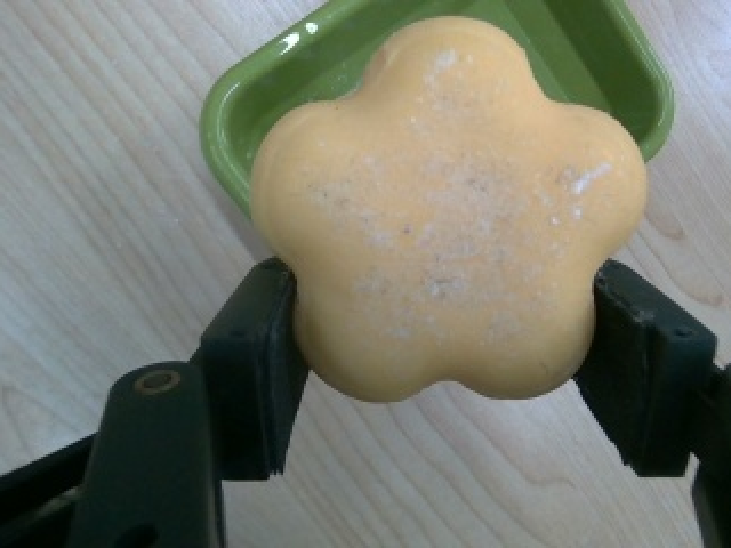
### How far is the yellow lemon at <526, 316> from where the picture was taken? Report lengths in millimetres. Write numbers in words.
Not in view

### Give me the depth of the green soap dish at <266, 92>. Report lengths in millimetres. Write numbers in words.
One hundred thirty-five millimetres

